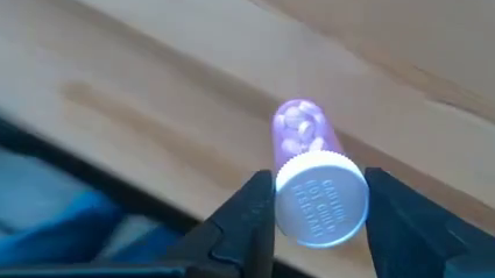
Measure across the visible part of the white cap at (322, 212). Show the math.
Actual size ≈ 2.7 cm
Endpoints: (322, 150), (322, 248)
Size in the image = 248 − 150 = 98 px
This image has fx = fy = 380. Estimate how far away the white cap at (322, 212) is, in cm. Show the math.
Depth = focal length × actual size / size in the image = 380 × 2.7 / 98 = 10.5 cm
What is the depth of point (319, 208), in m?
0.098
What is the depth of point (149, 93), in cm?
19.9
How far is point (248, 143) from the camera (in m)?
0.197
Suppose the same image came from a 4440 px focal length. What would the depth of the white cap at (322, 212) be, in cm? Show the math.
Depth = focal length × actual size / size in the image = 4440 × 2.7 / 98 = 122.3 cm
